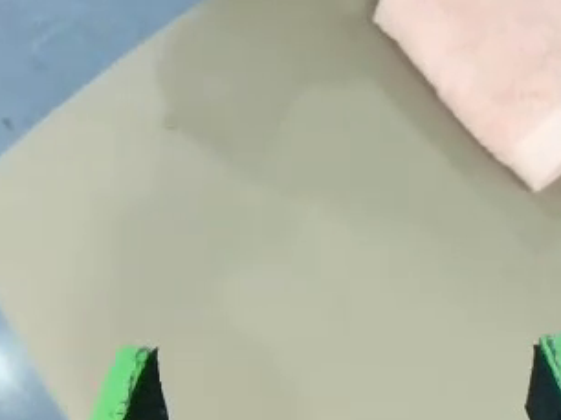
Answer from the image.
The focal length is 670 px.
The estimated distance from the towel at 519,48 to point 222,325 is 39 centimeters.
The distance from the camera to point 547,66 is 58 centimeters.
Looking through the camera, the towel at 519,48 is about 59 centimeters away.
